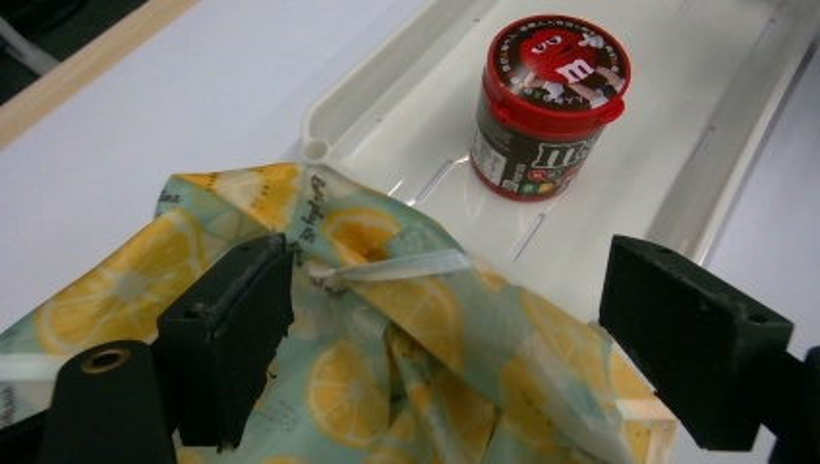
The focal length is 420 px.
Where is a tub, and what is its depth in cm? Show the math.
Pixel: (546, 107)
Opposite edges: (480, 95), (609, 121)
Size in the image = sqrt((609 - 480)^2 + (121 - 95)^2) = 132 px
Actual size ≈ 5.9 cm
Depth = focal length * actual size / size in the image = 420 * 5.9 / 132 = 18.8 cm
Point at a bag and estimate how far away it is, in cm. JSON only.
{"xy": [387, 356], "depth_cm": 18.2}
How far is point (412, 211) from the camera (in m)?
0.156
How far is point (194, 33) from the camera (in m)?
0.325
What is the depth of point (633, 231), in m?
0.238
